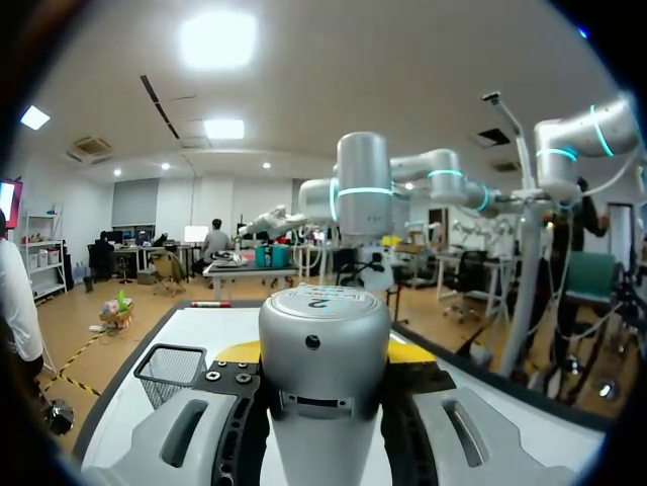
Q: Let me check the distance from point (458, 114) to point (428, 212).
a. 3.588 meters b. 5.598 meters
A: a
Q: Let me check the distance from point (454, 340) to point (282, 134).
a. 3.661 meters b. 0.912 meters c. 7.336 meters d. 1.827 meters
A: a
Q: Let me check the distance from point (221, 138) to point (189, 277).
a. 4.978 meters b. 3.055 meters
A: b
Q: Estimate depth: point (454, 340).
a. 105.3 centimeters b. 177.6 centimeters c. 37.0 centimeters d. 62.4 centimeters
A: b
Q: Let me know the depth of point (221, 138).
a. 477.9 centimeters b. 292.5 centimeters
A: b
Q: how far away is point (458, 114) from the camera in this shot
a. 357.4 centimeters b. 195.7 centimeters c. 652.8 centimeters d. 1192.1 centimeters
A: b
